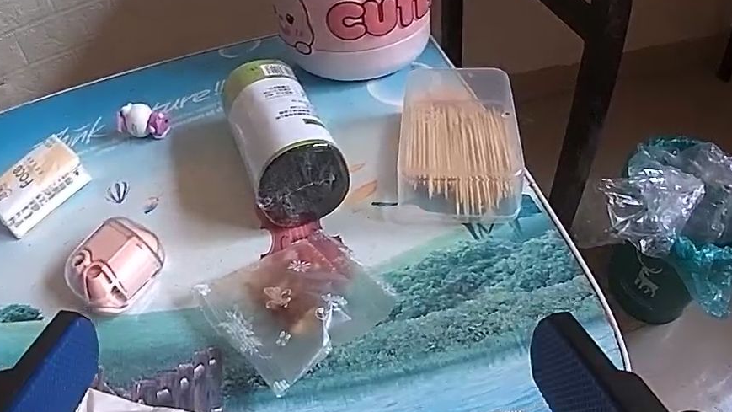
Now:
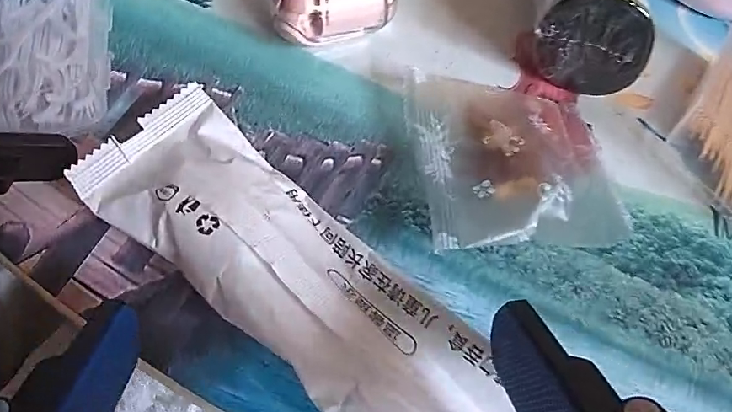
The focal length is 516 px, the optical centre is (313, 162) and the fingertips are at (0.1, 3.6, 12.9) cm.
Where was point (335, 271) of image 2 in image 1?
out of view
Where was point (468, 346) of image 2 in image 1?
out of view
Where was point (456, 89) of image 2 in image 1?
[234, 281]
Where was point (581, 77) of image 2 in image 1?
[313, 207]
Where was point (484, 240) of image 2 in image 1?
[303, 368]
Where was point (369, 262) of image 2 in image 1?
out of view
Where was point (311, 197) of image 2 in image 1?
[187, 410]
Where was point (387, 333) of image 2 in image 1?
out of view
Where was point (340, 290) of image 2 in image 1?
out of view
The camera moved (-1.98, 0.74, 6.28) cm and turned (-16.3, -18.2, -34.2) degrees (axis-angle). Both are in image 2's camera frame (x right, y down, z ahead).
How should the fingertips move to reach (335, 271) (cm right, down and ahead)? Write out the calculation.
Match in image 1: out of view, so can't triangulate
Estimated depth ~ 13.2 cm
Right of the camera = (x - centre x) * depth / focal length = (335 - 313) * 13.2 / 516 = 0.6 cm
Down from the camera = (y - centre y) * depth / focal length = (271 - 162) * 13.2 / 516 = 2.8 cm
From the fingertips = (right, down, depth) - fingertips = (0.6, 2.8, 13.2) - (0.1, 3.6, 12.9) = (0.5, -0.8, 0.3) cm
Would the fingertips close on that exact spot? yes
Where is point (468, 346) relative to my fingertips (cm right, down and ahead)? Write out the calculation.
Match in image 1: out of view, so can't triangulate
Estimated depth ~ 11.9 cm
Right of the camera ~ 3.9 cm
Down from the camera ~ 4.6 cm
From the fingertips = (right, down, depth) - fingertips = (3.9, 4.6, 11.9) - (0.1, 3.6, 12.9) = (3.8, 1.0, -1.0) cm
Would the fingertips close on that exact spot? maybe
